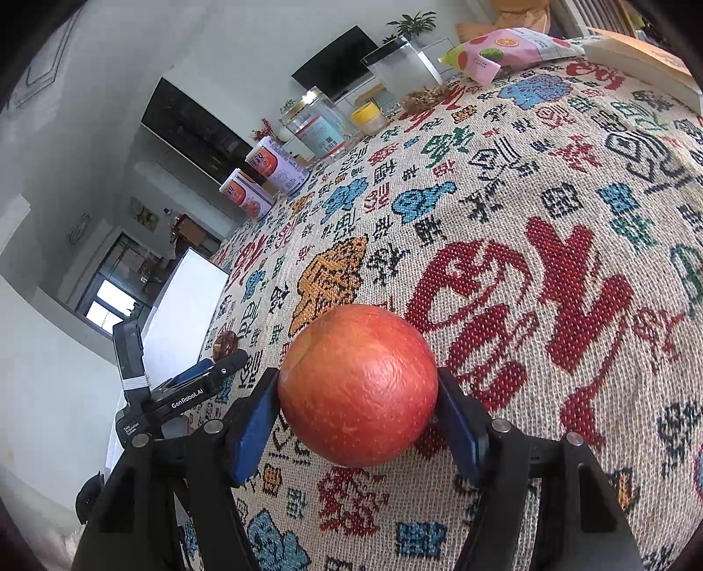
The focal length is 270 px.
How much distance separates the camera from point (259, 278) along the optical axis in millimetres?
364

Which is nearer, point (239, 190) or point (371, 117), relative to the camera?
point (371, 117)

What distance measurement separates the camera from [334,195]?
0.34m

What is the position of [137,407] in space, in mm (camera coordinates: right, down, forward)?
(-194, 93, 168)

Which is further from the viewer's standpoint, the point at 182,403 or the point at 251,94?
the point at 251,94

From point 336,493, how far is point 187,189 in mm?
5131

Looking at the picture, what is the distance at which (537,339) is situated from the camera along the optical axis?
3.91 inches

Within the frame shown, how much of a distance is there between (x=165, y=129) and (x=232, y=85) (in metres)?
1.10

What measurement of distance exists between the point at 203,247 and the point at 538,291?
4.89 m

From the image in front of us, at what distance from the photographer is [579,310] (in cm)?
9.0

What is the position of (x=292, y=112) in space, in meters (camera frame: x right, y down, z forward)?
(-0.105, -0.315, 0.360)

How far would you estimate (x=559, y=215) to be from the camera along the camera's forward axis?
0.12 meters

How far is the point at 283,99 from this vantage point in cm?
227.2

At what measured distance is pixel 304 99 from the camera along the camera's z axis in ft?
1.13

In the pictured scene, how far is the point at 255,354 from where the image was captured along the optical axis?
0.26 meters

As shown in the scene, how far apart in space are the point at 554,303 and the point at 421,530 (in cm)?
11.9

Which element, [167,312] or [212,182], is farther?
[212,182]
